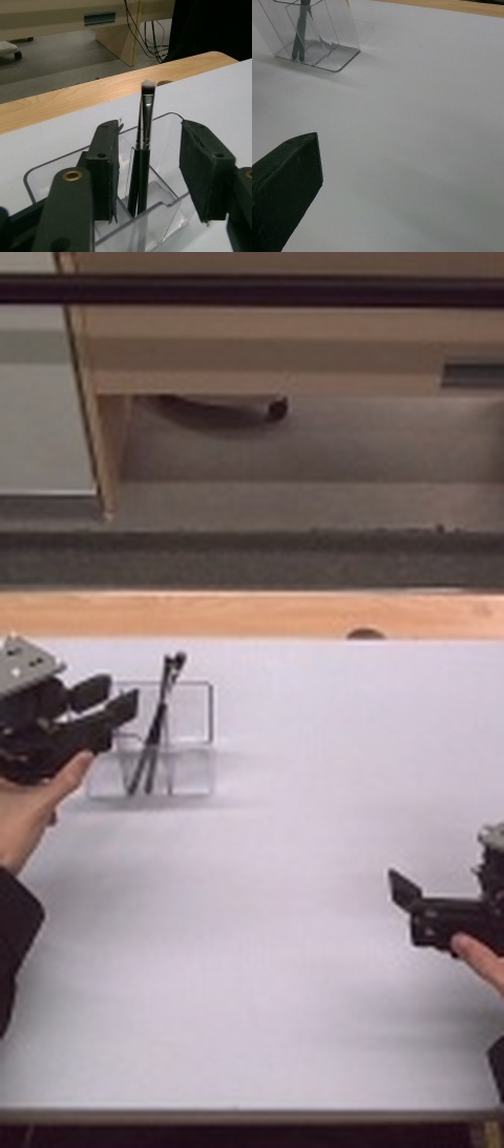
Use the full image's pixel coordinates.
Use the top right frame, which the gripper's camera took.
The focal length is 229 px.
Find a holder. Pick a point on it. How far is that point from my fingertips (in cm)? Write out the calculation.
Where the fingertips would meet: at (426, 139), depth ≈ 11.2 cm
Holder: at (328, 31), depth ≈ 26.7 cm
Forward = object depth - fingertip depth = 26.7 - 11.2 = 15.5 cm
Right of the fingertips ≈ -10.2 cm
Down from the fingertips ≈ -11.6 cm
Straight-line distance = √(forward² + right² + down²) = √(15.5² + (-10.2)² + (-11.6)²) = 21.9 cm
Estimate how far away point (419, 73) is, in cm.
28.5
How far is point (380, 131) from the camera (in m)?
0.229
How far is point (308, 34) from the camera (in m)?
0.267
